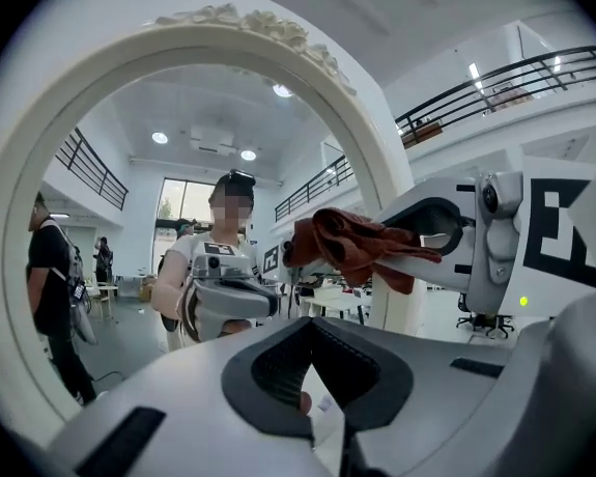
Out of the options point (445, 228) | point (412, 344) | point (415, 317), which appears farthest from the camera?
point (415, 317)

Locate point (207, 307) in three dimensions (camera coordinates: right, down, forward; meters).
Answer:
(-0.100, 0.075, 0.153)

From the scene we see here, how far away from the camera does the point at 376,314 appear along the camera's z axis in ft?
0.681

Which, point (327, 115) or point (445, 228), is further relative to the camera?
point (327, 115)

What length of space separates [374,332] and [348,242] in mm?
66

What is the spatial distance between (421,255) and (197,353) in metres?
0.154

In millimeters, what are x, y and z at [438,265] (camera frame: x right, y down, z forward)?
(108, 21, 93)

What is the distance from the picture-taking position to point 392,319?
18.9 cm

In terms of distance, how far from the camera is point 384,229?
118mm

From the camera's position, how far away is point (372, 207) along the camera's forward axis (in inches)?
9.08

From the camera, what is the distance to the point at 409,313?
0.175 metres

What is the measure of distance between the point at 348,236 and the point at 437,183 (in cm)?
9.5

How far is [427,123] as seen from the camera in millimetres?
1683

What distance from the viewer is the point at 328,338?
0.264ft

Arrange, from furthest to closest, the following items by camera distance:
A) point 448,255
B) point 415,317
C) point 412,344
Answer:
point 415,317
point 448,255
point 412,344

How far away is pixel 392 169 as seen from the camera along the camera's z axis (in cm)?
20.2

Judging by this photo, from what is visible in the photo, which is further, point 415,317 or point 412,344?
point 415,317

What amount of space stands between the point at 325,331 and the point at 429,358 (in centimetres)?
5.8

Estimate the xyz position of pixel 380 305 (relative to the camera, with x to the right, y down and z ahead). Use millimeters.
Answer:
(124, 102, 206)

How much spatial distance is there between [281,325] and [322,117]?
286 mm

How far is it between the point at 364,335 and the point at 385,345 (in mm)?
17

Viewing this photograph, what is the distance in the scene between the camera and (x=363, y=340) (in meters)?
0.066
